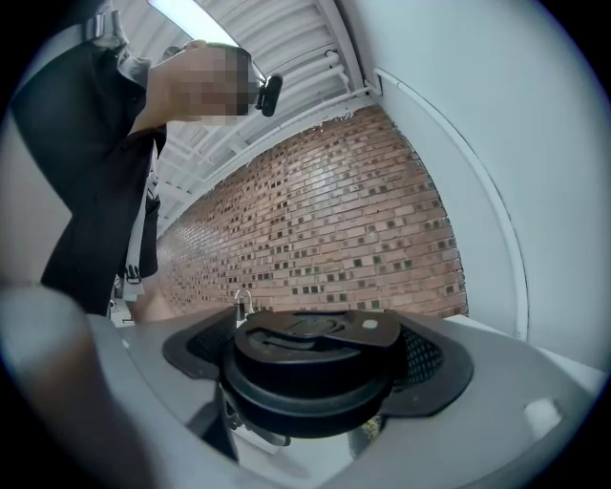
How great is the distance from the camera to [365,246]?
78.6 centimetres

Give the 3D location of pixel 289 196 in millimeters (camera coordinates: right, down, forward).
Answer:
(-152, -351, 1106)

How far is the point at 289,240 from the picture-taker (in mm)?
1013

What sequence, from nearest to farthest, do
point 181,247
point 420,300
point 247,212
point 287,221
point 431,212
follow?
point 420,300 → point 431,212 → point 287,221 → point 247,212 → point 181,247

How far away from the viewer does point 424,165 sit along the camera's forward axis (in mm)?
708

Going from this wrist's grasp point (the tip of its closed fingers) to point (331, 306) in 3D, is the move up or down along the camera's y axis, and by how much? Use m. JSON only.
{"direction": "down", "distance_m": 0.327}

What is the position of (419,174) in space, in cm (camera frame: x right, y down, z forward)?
(68.3, -41.1, 71.9)

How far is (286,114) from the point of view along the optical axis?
4.611 ft

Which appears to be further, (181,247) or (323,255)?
(181,247)

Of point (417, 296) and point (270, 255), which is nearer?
point (417, 296)

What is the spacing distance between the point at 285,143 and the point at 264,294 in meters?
1.426

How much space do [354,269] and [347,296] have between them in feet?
0.510

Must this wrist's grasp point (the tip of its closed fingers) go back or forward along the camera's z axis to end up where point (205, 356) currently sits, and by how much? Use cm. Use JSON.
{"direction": "back", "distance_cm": 5.0}

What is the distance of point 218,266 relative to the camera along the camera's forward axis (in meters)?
1.333

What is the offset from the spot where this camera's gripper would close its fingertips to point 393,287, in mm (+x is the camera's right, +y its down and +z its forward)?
(451, 195, 567)

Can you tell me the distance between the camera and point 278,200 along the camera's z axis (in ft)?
3.775

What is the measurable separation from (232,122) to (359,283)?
78.92 inches

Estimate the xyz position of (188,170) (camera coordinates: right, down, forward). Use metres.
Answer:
(-1.742, -1.017, 1.609)

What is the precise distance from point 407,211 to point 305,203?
668mm

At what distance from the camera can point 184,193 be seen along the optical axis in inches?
92.86

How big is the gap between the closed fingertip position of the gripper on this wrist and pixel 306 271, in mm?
812

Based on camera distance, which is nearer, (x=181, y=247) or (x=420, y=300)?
(x=420, y=300)

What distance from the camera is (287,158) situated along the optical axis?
123.1cm

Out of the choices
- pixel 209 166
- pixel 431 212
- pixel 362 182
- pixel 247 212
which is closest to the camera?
pixel 431 212

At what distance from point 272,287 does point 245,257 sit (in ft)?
1.274

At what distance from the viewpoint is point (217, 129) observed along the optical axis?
1.183 metres

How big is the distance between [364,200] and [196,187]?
10.051 feet
